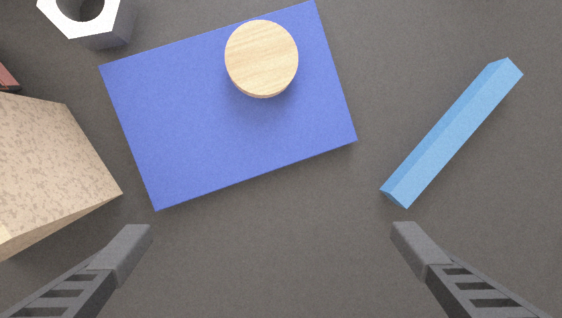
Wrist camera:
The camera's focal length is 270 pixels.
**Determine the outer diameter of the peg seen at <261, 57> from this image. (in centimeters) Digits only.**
4.1

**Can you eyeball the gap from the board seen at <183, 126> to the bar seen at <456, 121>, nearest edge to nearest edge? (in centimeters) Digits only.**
3.7

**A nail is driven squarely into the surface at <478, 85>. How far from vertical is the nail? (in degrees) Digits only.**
89

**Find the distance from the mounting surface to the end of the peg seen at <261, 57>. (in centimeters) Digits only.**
1.2

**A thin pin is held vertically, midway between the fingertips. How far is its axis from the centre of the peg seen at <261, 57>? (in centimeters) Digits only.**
8.2

